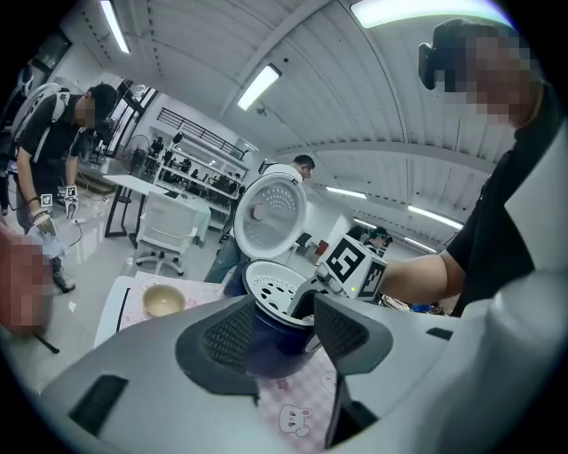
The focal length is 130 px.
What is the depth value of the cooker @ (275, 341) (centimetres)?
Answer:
It's 18.6 centimetres away.
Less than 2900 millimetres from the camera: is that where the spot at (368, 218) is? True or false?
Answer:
False.
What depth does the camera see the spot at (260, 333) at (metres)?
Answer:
Roughly 0.190 metres from the viewpoint.
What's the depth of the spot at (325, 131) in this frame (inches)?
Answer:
Maybe 83.0 inches.
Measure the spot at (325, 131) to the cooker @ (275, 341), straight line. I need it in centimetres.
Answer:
Somewhere around 289.3 centimetres.
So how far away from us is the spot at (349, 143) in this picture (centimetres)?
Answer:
About 203.3 centimetres from the camera.
